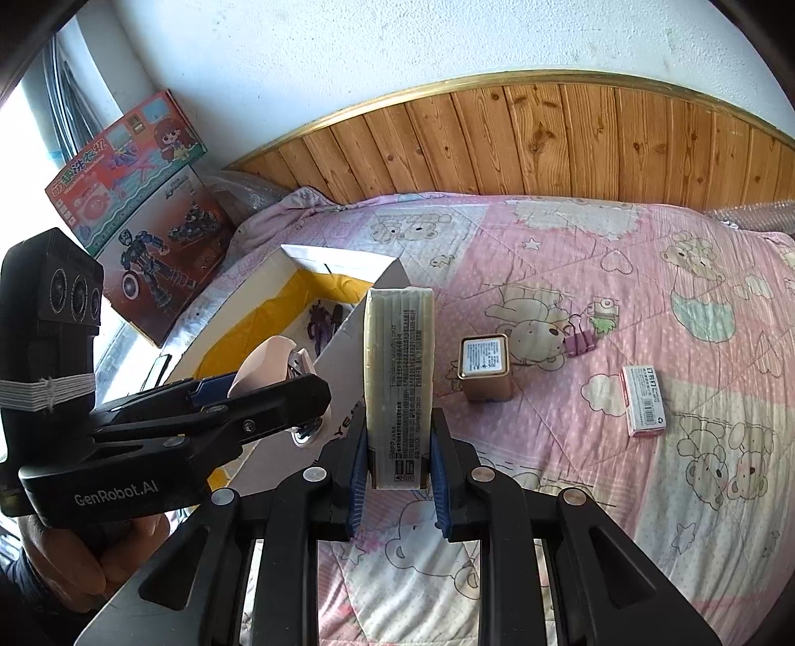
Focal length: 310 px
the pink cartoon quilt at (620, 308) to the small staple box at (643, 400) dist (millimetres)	124
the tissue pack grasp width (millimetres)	24
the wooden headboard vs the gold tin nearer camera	gold tin
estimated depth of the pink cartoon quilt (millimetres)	285
